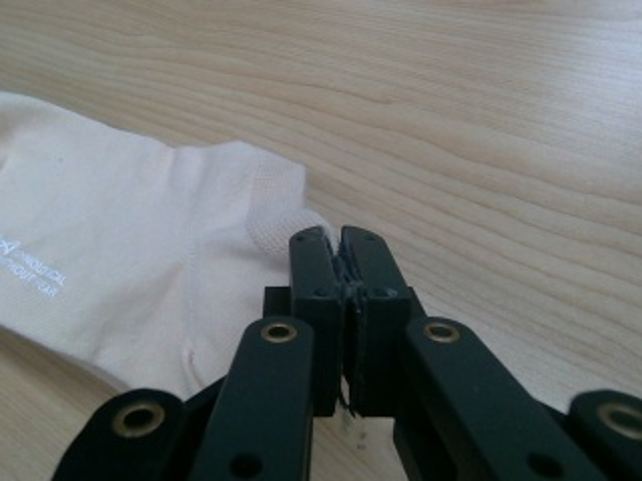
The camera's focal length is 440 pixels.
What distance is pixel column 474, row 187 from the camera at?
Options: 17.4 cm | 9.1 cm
17.4 cm
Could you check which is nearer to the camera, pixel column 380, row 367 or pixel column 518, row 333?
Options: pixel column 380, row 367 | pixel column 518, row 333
pixel column 380, row 367
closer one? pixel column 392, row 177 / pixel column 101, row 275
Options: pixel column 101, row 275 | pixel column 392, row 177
pixel column 101, row 275
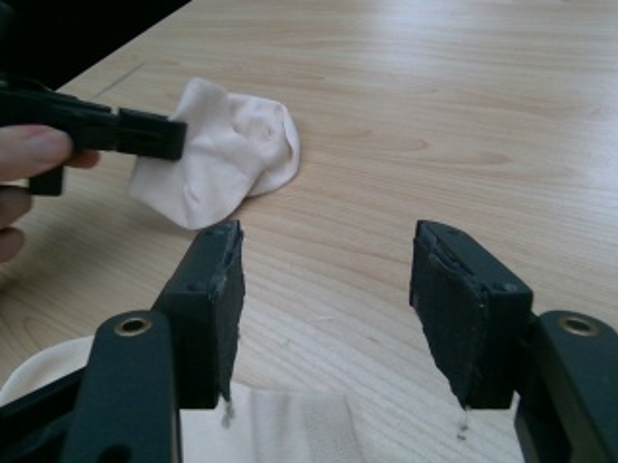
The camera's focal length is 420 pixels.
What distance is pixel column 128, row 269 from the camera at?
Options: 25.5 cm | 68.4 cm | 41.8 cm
25.5 cm
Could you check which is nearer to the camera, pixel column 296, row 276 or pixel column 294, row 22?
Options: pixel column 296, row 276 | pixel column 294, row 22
pixel column 296, row 276
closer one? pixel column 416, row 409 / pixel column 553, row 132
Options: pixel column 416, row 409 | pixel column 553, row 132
pixel column 416, row 409
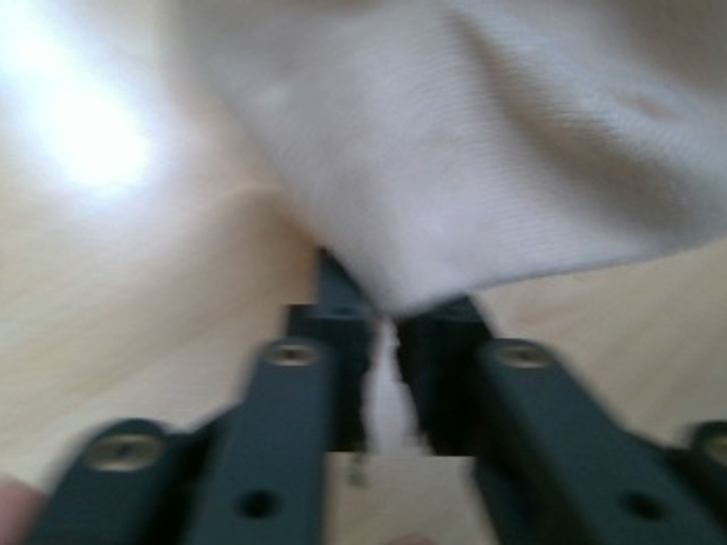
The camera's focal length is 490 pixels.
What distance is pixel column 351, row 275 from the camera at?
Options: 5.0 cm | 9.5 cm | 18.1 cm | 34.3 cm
9.5 cm
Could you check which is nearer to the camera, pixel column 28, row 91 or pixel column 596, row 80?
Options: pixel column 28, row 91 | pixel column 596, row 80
pixel column 596, row 80
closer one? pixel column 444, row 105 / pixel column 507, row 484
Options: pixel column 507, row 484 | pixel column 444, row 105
pixel column 507, row 484
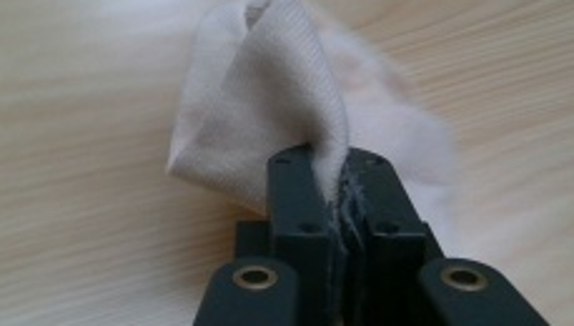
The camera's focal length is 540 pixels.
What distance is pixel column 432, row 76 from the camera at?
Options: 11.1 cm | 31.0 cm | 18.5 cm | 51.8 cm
18.5 cm
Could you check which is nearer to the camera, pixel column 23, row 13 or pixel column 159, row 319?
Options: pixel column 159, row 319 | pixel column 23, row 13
pixel column 159, row 319
